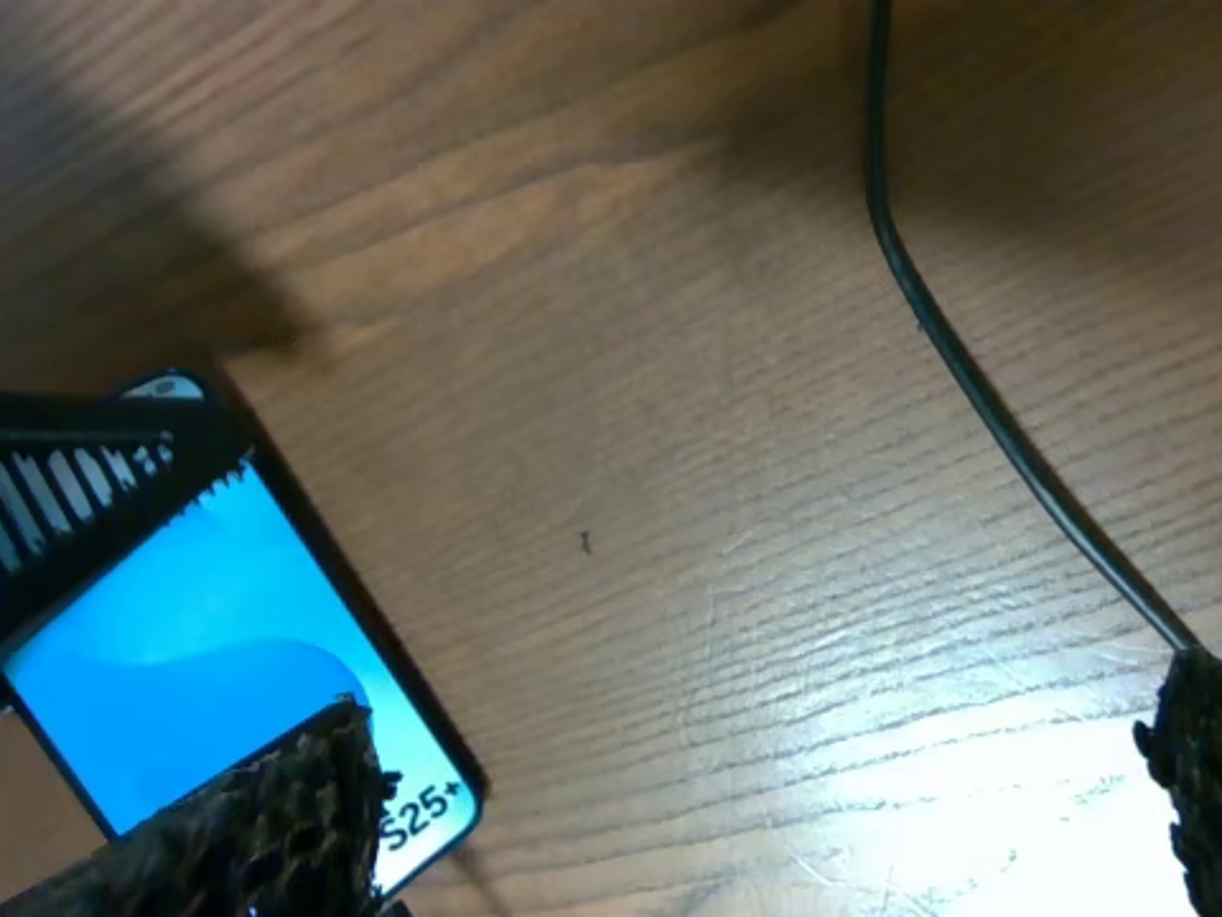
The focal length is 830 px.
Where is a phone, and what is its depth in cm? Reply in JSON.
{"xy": [225, 632], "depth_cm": 24.0}
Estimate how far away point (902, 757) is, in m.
0.213
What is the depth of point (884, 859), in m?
0.219
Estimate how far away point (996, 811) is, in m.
0.210
